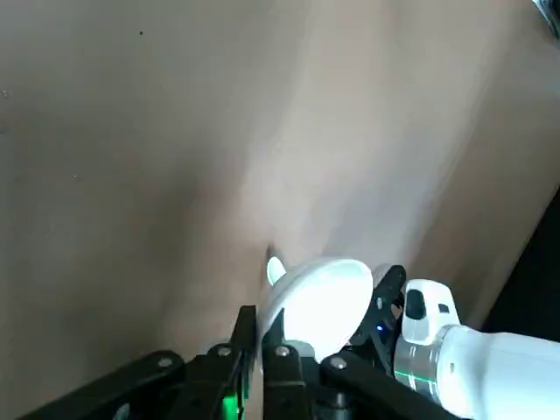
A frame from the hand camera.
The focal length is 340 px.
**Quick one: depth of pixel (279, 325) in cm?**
~13.0 cm.

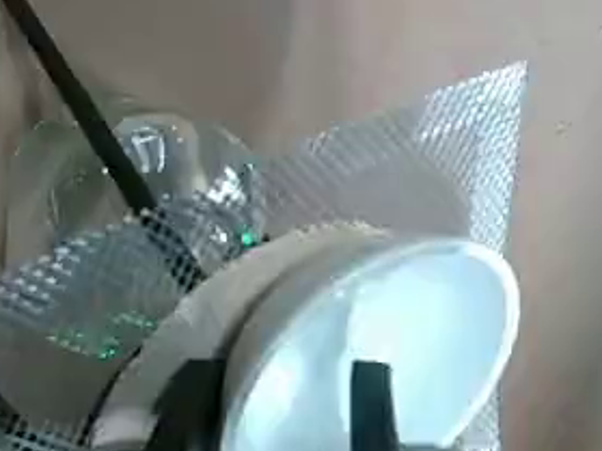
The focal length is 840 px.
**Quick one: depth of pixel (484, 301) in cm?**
~17.2 cm.

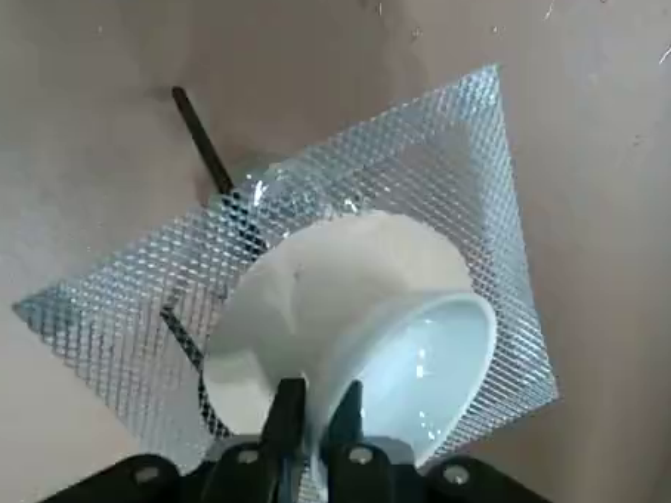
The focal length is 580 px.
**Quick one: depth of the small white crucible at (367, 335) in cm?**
~14.0 cm.

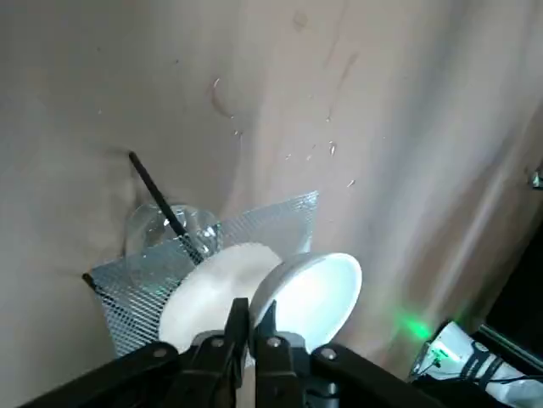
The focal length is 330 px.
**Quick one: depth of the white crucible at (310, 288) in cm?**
~17.3 cm.

